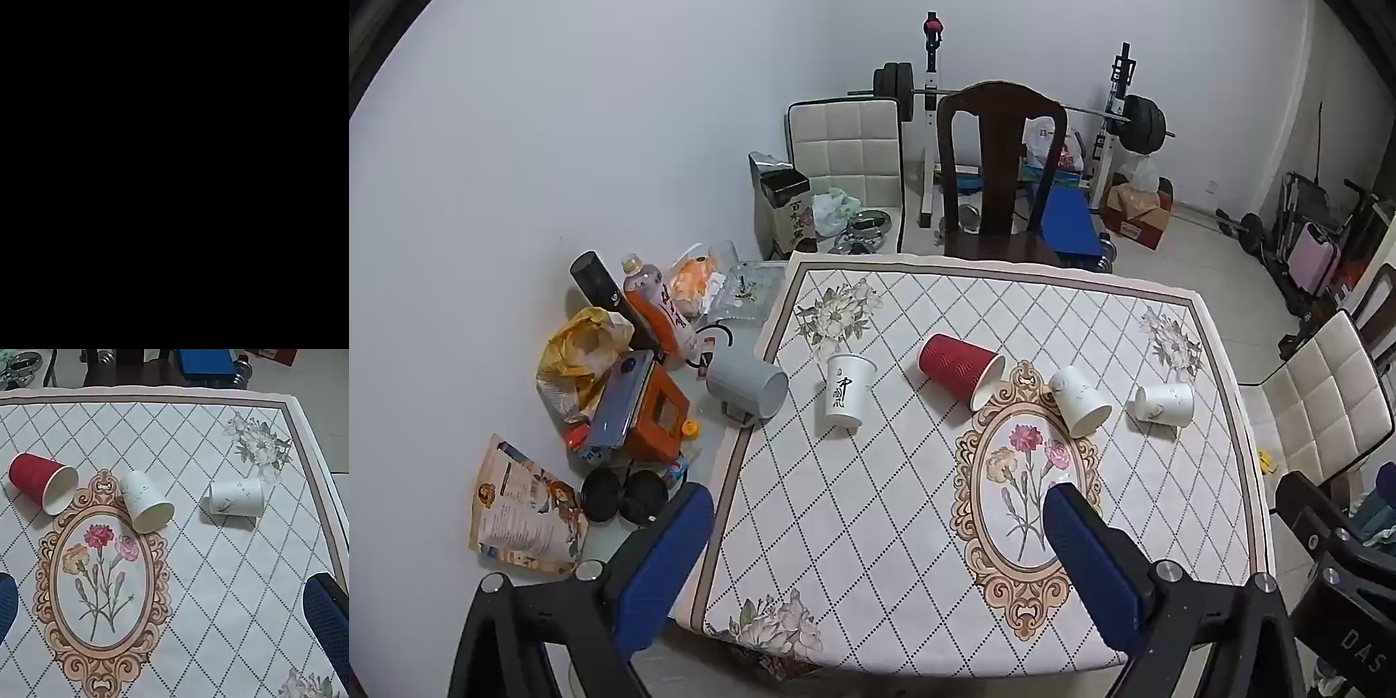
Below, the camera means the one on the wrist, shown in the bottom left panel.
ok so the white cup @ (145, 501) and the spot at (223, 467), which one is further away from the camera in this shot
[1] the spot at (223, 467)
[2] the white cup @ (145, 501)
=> [1] the spot at (223, 467)
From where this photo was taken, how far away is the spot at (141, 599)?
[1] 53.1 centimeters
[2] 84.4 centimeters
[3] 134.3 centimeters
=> [1] 53.1 centimeters
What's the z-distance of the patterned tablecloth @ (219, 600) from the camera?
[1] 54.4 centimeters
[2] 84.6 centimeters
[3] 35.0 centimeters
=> [1] 54.4 centimeters
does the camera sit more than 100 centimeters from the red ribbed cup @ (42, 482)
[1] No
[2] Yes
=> [1] No
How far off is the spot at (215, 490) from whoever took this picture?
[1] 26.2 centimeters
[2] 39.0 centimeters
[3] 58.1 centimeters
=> [3] 58.1 centimeters
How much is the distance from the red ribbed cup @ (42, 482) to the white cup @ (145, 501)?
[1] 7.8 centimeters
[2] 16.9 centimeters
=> [2] 16.9 centimeters
